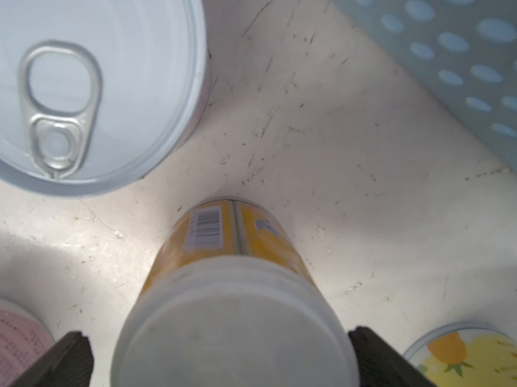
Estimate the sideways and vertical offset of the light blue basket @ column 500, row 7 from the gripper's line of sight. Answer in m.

The offset is 0.074 meters right and 0.091 meters up.

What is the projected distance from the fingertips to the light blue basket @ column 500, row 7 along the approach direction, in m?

Looks like 0.025 meters.

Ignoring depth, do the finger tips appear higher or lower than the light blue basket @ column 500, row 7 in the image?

In the image, the finger tips appear lower than the light blue basket @ column 500, row 7.

